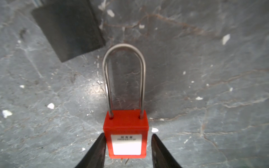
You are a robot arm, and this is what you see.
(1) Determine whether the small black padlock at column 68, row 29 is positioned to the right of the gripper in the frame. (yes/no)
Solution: no
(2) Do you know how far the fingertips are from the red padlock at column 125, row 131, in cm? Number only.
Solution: 2.0
